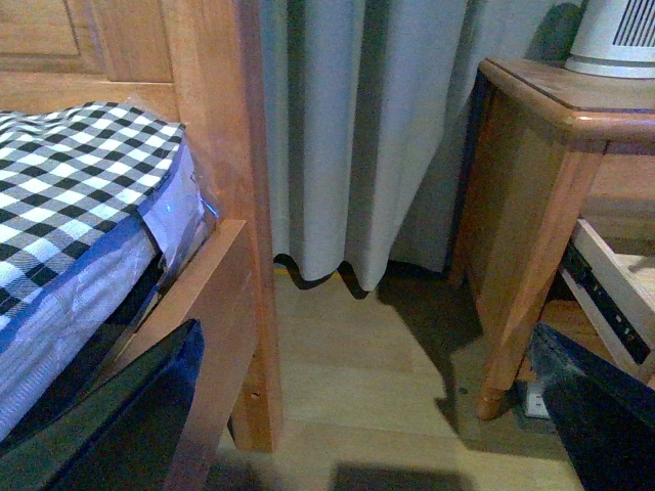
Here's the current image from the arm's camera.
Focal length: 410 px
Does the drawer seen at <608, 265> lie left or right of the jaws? right
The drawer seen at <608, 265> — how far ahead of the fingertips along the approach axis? 25.2 centimeters
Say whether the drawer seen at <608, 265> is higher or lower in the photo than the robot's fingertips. higher
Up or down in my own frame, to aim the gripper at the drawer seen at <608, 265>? down
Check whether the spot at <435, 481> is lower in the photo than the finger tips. yes
